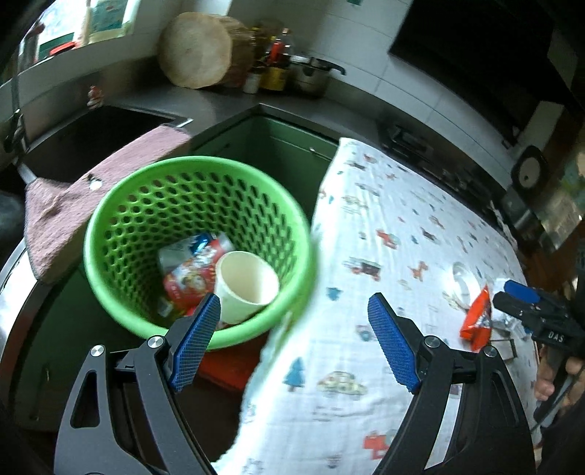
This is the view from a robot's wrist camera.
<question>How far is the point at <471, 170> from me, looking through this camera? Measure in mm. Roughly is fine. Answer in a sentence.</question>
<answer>The point at <471, 170> sits about 1012 millimeters away.</answer>
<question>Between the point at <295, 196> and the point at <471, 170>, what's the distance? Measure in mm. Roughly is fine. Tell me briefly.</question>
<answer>About 1107 millimeters apart.</answer>
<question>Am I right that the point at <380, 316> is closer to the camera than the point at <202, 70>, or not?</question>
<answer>Yes.</answer>
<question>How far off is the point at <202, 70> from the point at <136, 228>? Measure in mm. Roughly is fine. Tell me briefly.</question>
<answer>roughly 607 millimeters</answer>
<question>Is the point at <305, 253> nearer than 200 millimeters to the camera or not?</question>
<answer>No.</answer>
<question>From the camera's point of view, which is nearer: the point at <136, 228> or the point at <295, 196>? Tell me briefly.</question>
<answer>Should be the point at <136, 228>.</answer>
